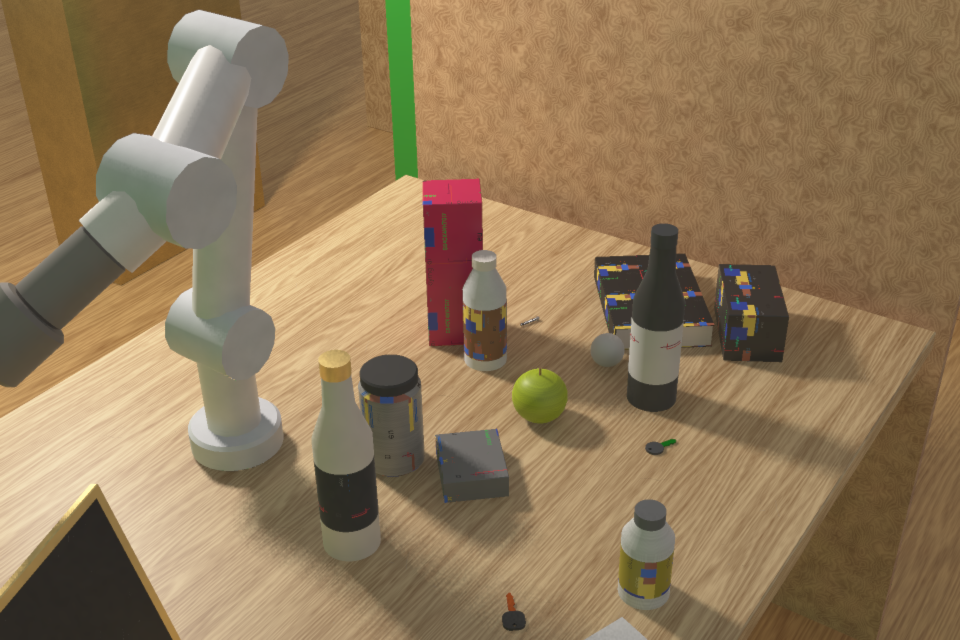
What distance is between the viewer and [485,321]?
56.75 inches

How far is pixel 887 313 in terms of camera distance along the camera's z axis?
5.332 feet

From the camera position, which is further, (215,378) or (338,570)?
(215,378)

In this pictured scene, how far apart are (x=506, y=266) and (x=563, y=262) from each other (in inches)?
3.30

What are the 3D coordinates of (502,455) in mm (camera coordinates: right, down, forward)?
(25, 150, 1296)

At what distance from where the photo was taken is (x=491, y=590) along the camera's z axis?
3.817 feet

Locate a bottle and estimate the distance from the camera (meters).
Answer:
(657, 327), 1.341 meters

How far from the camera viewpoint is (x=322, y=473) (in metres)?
1.146

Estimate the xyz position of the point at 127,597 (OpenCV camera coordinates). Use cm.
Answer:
(-30.6, 24.1, 101.8)

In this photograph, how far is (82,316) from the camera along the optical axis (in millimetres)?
2801

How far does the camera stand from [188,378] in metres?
1.477

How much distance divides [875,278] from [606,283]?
37.2cm

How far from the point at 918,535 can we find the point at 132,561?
1570 millimetres

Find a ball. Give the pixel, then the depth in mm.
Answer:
(607,350), 1459 mm

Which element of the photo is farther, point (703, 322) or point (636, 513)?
point (703, 322)

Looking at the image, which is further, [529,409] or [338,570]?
[529,409]

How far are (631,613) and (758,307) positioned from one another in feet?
1.615

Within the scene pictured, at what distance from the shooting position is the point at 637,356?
137.6 centimetres

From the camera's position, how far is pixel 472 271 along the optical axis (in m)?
1.432
